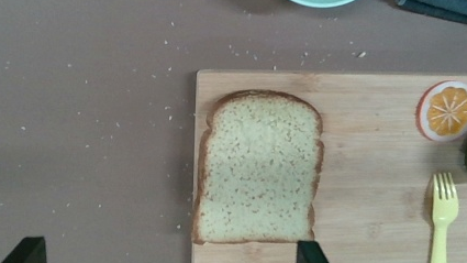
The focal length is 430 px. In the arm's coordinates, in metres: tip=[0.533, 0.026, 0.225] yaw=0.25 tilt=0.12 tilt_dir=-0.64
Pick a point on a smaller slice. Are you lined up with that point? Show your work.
Smaller slice: pixel (447, 109)
Spot straight below the gripper: (169, 110)
Error right in the picture ≈ 0.255 m
Error up in the picture ≈ -0.004 m
Picture right, in the arm's axes = (cos(yaw), sin(yaw)) = (cos(0.25), sin(0.25)) = (0.969, 0.247)
Picture up, in the arm's axes = (-sin(yaw), cos(yaw)) = (-0.247, 0.969)
Move = error right × picture right + error up × picture up = 0.255 × (0.969, 0.247) + (-0.004) × (-0.247, 0.969) = (0.248, 0.059) m
New position = tip + move = (0.533, 0.026) + (0.248, 0.059) = (0.781, 0.085) m
Length of the move = √(0.248² + 0.059²) = 0.255 m
Lined up (within 0.02 m)? 0.255 ≥ 0.02, so no
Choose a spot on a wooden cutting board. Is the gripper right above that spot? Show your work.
Wooden cutting board: pixel (374, 193)
Spot straight below the gripper: (169, 110)
Error right in the picture ≈ 0.193 m
Error up in the picture ≈ -0.086 m
Picture right, in the arm's axes = (cos(yaw), sin(yaw)) = (cos(0.25), sin(0.25)) = (0.969, 0.247)
Picture up, in the arm's axes = (-sin(yaw), cos(yaw)) = (-0.247, 0.969)
Move = error right × picture right + error up × picture up = 0.193 × (0.969, 0.247) + (-0.086) × (-0.247, 0.969) = (0.208, -0.036) m
New position = tip + move = (0.533, 0.026) + (0.208, -0.036) = (0.741, -0.010) m
Length of the move = √(0.208² + (-0.036)²) = 0.211 m
Lined up (within 0.02 m)? 0.211 ≥ 0.02, so no
